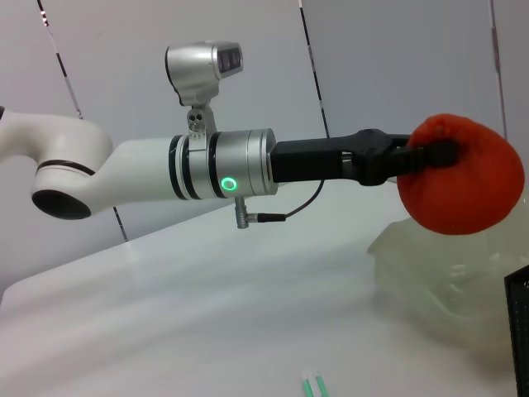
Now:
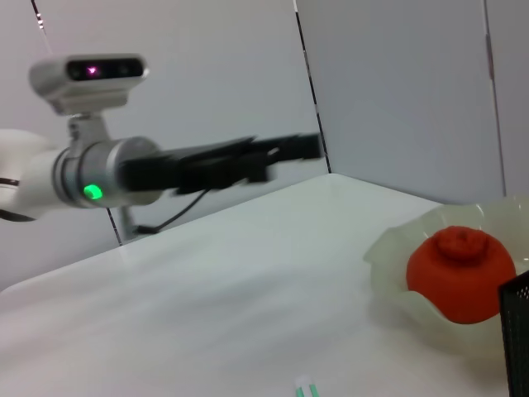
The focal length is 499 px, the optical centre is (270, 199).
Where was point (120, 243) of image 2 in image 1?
[126, 239]
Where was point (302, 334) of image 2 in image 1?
[305, 327]
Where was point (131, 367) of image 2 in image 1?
[137, 359]
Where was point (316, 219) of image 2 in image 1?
[321, 214]
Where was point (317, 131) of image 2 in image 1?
[323, 126]
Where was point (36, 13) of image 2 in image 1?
[41, 11]
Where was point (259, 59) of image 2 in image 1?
[263, 54]
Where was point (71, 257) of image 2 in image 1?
[77, 252]
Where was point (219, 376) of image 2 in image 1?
[223, 368]
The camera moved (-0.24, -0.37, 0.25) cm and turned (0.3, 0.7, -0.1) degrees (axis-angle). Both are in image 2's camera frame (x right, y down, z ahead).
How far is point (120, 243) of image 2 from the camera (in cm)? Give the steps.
Match in image 1: (126, 239)
Lens distortion: small
With the camera's turn undone = (126, 239) rotated by (-0.3, -0.7, 0.1) degrees = (119, 242)
Parallax in x = 119 - 120 = -1 px, too small to triangulate
Estimated depth: about 85.9 cm
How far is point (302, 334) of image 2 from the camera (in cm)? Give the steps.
Match in image 1: (305, 327)
Lens distortion: small
With the camera's turn undone = (305, 327) rotated by (-0.3, -0.7, 0.1) degrees = (299, 330)
Parallax in y = 330 - 334 = -4 px, too small to triangulate
Estimated depth: about 46.7 cm
